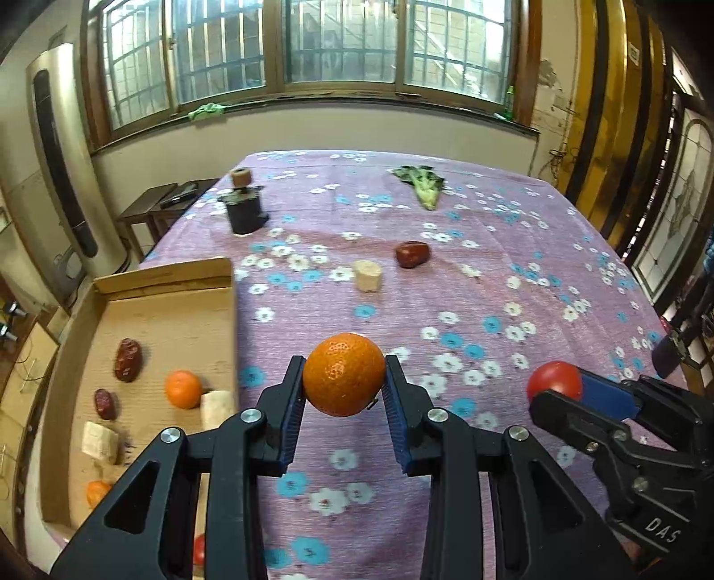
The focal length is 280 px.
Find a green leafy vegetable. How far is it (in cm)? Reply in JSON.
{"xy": [423, 184], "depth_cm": 47.4}
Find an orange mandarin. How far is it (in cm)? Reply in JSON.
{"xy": [344, 374], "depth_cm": 9.8}
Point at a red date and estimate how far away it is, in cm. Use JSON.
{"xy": [412, 254], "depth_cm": 31.8}
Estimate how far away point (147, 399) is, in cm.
19.0
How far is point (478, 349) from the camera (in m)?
0.248
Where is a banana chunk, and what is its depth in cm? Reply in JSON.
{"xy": [367, 275], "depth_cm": 29.3}
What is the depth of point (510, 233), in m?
0.406
